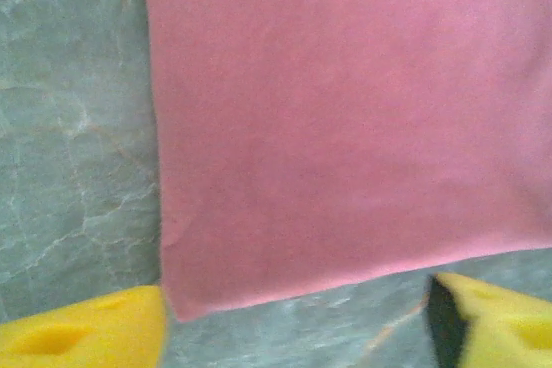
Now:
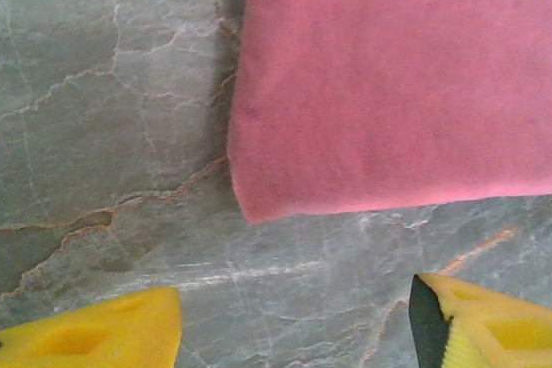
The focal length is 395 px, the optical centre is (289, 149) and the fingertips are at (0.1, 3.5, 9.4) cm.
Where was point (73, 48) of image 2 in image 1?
[58, 223]
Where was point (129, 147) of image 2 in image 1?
[98, 279]
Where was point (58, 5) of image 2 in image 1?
[47, 199]
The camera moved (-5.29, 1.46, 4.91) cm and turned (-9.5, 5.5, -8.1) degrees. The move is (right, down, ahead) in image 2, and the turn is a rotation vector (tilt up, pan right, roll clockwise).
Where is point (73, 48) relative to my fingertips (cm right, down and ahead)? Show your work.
Match in image 1: (58, 223)
Lens distortion: small
With the camera's turn undone = (58, 223) rotated by (9.5, -5.5, 8.1) degrees = (3, 122)
Shift in y = 122 - 48 = 74 px
Pixels from centre = 122 - 149 = -27 px
Depth = (focal length * move down - pixels from centre * move ahead) / shift = (395 * 1.46 - (-27) * 4.91) / 74 = (576.7 - (-132.57)) / 74 = 709.27 / 74 = 9.6 cm
Right of the camera = (x - centre x) * depth / focal length = (73 - 289) * 9.6 / 395 = -5.2 cm
Down from the camera = (y - centre y) * depth / focal length = (48 - 149) * 9.6 / 395 = -2.5 cm
From the fingertips = (right, down, depth) - fingertips = (-5.2, -2.5, 9.6) - (0.1, 3.5, 9.4) = (-5.3, -6.0, 0.2) cm
Would closing now pinch that exact spot? no
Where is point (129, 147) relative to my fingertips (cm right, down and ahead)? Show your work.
Match in image 1: (98, 279)
Lens distortion: small
With the camera's turn undone = (98, 279) rotated by (9.5, -5.5, 8.1) degrees = (44, 184)
Shift in x = 44 - 129 = -85 px
Pixels from centre = 44 - 289 = -245 px
Depth = (focal length * move right - pixels from centre * move ahead) / shift = (395 * (-5.29) - (-245) * 4.91) / (-85) = (-2089.55 - (-1202.95)) / (-85) = -886.6 / (-85) = 10.4 cm
Right of the camera = (x - centre x) * depth / focal length = (129 - 289) * 10.4 / 395 = -4.2 cm
Down from the camera = (y - centre y) * depth / focal length = (147 - 149) * 10.4 / 395 = -0.1 cm
From the fingertips = (right, down, depth) - fingertips = (-4.2, -0.1, 10.4) - (0.1, 3.5, 9.4) = (-4.3, -3.6, 1.0) cm
Would closing now pinch that exact spot? no
